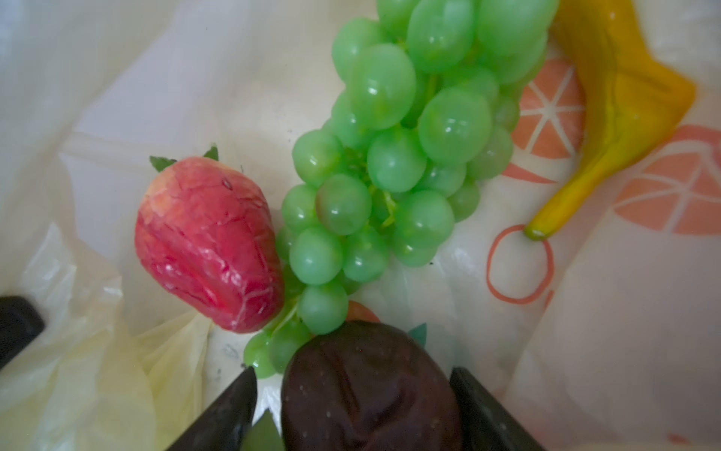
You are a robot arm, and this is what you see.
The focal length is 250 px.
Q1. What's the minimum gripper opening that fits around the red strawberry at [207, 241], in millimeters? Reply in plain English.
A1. The red strawberry at [207, 241] is roughly 59 millimeters across.

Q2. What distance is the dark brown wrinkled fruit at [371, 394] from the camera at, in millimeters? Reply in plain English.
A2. The camera sees the dark brown wrinkled fruit at [371, 394] at a depth of 71 millimeters.

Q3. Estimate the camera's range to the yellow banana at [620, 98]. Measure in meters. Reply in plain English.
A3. Seen from the camera, the yellow banana at [620, 98] lies at a depth of 0.096 meters.

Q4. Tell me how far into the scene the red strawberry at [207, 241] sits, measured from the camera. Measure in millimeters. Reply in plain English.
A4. The depth of the red strawberry at [207, 241] is 86 millimeters.

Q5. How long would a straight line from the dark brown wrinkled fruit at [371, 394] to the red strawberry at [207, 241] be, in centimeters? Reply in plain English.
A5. The straight-line distance between the dark brown wrinkled fruit at [371, 394] and the red strawberry at [207, 241] is 6.9 centimeters.

